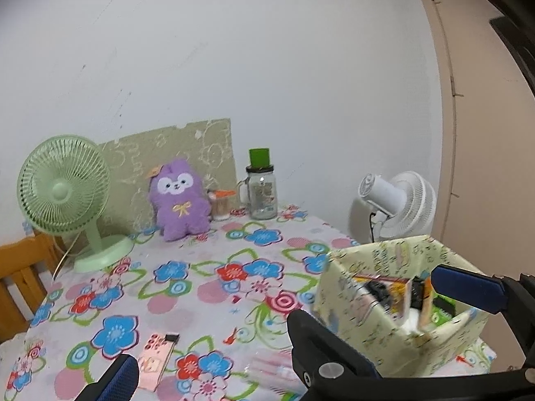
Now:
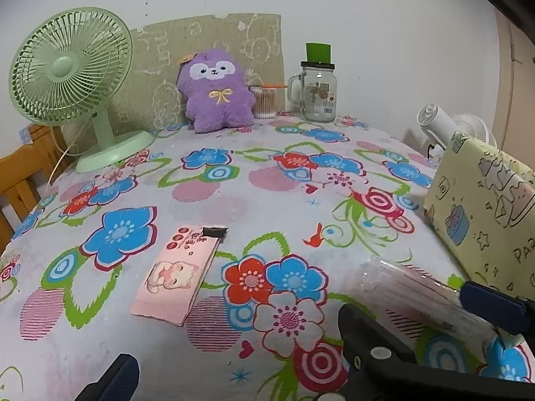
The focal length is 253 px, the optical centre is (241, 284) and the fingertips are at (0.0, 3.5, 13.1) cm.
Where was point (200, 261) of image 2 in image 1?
[163, 356]
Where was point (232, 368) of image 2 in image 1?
out of view
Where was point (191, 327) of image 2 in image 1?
[158, 392]
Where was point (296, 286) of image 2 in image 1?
[214, 369]
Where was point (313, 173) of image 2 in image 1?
[241, 284]
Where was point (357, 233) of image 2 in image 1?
[258, 333]
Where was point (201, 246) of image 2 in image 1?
[164, 347]
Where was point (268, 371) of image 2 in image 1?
out of view
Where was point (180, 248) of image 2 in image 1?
[152, 349]
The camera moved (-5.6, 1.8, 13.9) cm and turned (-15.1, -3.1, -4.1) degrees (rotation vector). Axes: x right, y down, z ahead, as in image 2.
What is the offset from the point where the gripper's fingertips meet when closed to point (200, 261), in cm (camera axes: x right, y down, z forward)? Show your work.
Match in image 1: (163, 356)
Lens distortion: too large to triangulate
Depth by eye ~ 16.9 cm
Right of the camera = (x - centre x) * depth / focal length = (200 - 241) * 16.9 / 253 = -2.7 cm
Down from the camera = (y - centre y) * depth / focal length = (261 - 284) * 16.9 / 253 = -1.5 cm
Offset = (right, down, depth) - fingertips = (-2.7, -1.5, 16.9) - (0.0, 3.5, 13.1) = (-2.7, -5.0, 3.8) cm
Between the fingers? no
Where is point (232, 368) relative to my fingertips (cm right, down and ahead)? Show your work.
Match in image 1: out of view, so can't triangulate
Depth by eye ~ 12.7 cm
Right of the camera ~ -0.5 cm
Down from the camera ~ 4.4 cm
Offset = (right, down, depth) - fingertips = (-0.5, 4.4, 12.7) - (0.0, 3.5, 13.1) = (-0.5, 0.9, -0.4) cm
Between the fingers? yes
